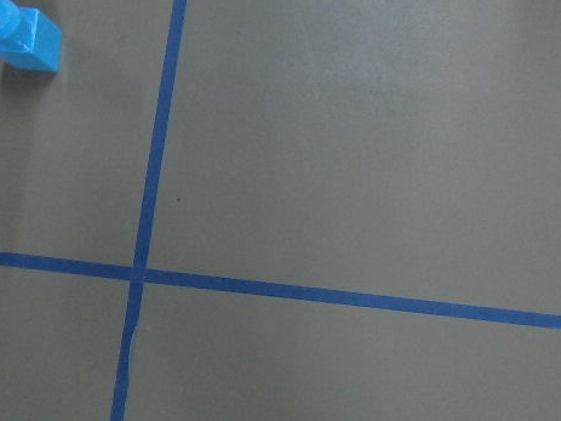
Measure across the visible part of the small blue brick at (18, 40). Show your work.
True size: about 4.2 cm
Edge pixels: (11, 64), (29, 7)
Apparent size = sqrt((29 - 11)^2 + (64 - 7)^2) = 60 px
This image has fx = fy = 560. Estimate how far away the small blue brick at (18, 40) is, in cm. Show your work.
Distance from the camera = focal length * true size / apparent size = 560 * 4.2 / 60 = 39.2 cm
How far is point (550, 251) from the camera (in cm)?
41.4
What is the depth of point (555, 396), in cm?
40.7
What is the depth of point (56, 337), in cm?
39.8
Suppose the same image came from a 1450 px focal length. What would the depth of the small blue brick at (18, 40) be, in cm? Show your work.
Distance from the camera = focal length * true size / apparent size = 1450 * 4.2 / 60 = 101.5 cm
